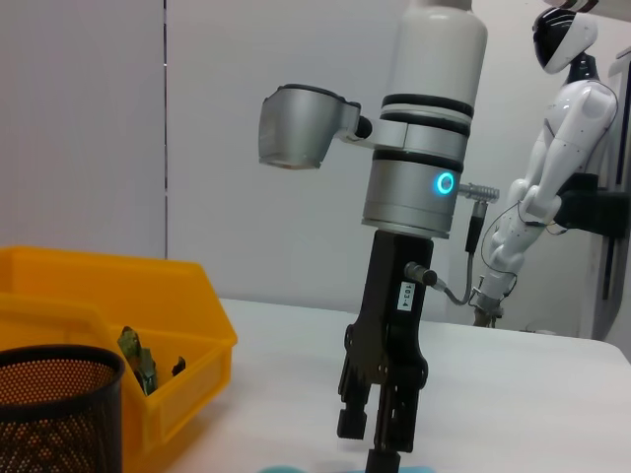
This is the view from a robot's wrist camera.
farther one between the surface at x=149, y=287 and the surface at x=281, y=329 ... the surface at x=281, y=329
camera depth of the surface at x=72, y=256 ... 530 mm
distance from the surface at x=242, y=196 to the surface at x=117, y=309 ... 352 mm
